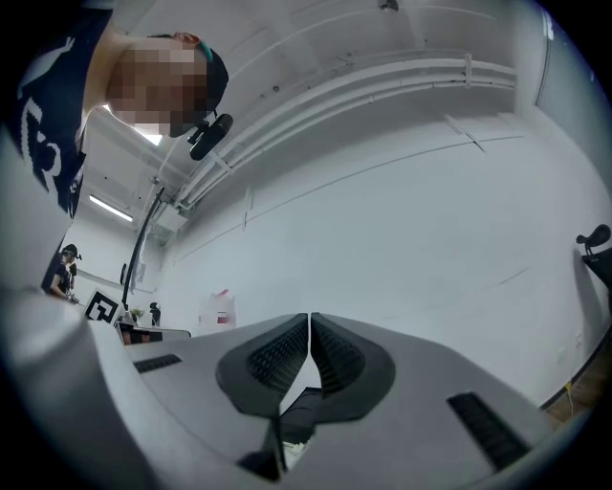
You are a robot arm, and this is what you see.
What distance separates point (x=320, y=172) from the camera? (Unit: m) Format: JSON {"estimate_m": 1.31}
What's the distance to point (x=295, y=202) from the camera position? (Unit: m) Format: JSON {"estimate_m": 1.30}
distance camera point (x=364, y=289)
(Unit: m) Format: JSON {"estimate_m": 0.79}
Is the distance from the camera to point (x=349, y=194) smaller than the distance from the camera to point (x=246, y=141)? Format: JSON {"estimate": true}
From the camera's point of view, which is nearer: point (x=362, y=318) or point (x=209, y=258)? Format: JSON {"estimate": "point (x=362, y=318)"}
